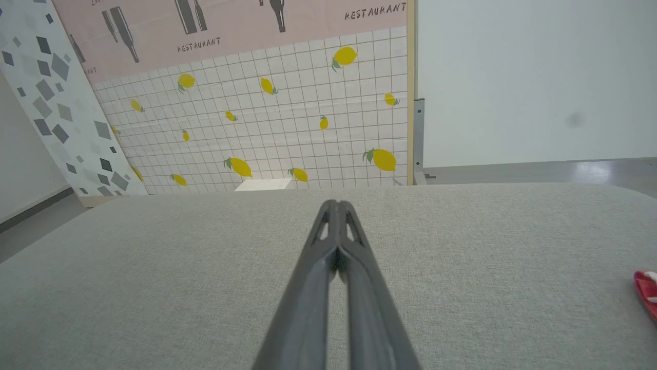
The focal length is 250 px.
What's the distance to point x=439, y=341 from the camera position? About 0.190m
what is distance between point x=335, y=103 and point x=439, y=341 About 0.774m
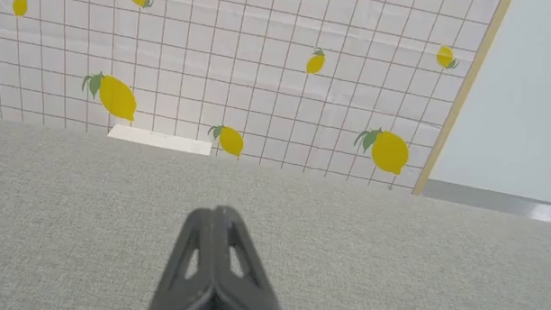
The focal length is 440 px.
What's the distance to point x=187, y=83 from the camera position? About 0.914m
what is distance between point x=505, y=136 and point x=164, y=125 About 0.835m
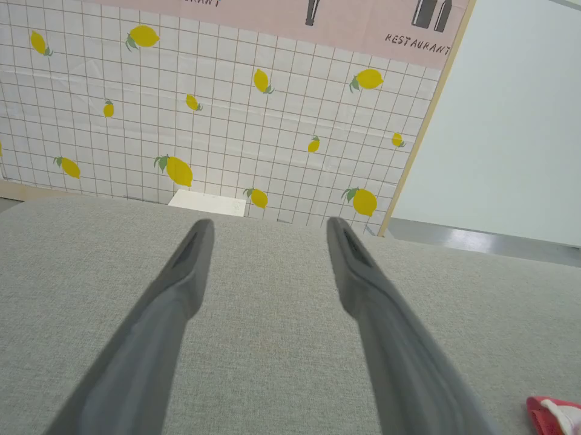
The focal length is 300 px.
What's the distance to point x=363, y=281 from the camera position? About 0.102m
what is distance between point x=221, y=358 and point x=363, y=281 About 0.166m
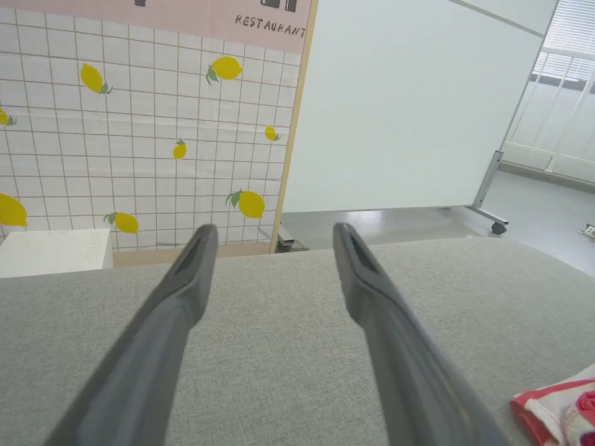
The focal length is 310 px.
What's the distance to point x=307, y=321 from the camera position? About 0.285m
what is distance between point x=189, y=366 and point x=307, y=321 About 0.111m
